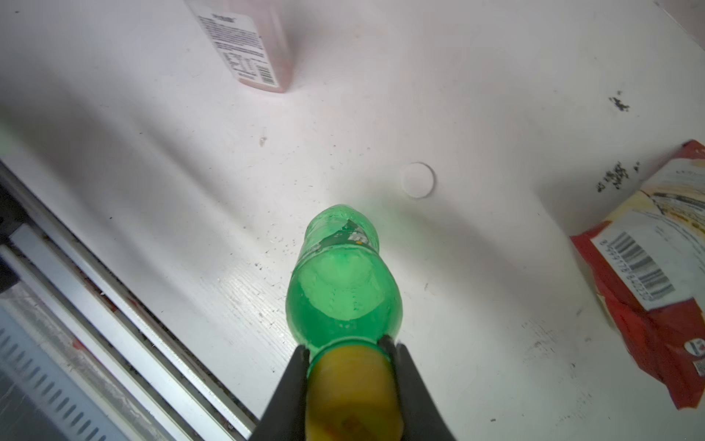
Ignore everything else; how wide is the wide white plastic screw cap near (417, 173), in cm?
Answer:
4.0 centimetres
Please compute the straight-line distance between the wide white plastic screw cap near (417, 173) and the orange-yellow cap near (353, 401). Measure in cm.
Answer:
26.4 centimetres
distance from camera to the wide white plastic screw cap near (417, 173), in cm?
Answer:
30.0 centimetres
